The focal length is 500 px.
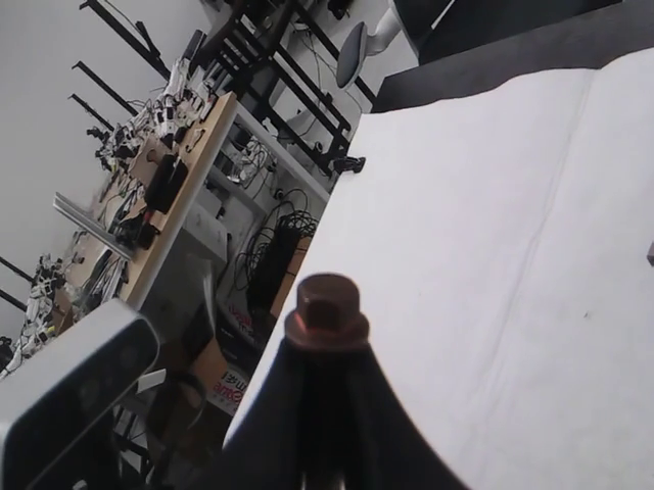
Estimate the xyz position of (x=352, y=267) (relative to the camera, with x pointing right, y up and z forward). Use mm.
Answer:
(26, -56, 655)

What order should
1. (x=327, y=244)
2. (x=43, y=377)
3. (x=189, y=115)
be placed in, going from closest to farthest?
(x=43, y=377) → (x=327, y=244) → (x=189, y=115)

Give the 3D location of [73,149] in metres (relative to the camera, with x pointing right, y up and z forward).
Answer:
(-1.468, 0.424, 2.940)

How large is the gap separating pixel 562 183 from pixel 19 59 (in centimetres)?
312.3

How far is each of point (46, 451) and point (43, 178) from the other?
10.012 feet

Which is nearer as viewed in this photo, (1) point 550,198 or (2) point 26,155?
(1) point 550,198

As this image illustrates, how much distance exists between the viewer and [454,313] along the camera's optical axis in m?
0.496

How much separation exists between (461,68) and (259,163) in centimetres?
200.1

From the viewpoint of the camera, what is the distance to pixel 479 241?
20.48 inches

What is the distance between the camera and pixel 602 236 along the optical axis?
1.388ft

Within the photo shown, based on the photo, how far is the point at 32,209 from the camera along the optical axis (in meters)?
2.792

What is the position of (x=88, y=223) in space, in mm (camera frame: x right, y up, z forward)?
(-679, 3, 1446)

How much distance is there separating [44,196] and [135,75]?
91.0cm

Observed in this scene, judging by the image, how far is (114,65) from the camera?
3099 mm

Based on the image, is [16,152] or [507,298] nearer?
[507,298]

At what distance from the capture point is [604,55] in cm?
53.0

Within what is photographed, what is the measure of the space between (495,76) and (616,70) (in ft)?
0.556

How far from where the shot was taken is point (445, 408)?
0.447m

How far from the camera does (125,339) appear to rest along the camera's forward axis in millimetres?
207

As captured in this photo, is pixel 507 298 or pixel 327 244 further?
pixel 327 244

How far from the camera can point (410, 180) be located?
2.165 ft

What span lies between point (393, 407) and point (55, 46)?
3.384m

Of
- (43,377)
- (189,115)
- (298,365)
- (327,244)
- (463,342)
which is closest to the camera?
(298,365)
